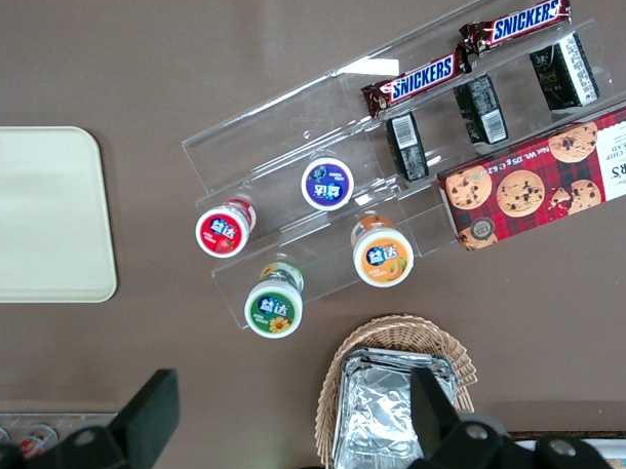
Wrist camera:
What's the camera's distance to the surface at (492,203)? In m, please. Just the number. 0.400
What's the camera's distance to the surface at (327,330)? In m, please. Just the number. 0.616
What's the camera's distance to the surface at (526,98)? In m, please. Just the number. 0.529
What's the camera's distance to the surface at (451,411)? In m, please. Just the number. 0.111
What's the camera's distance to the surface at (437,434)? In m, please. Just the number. 0.108
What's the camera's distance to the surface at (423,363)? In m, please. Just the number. 0.579
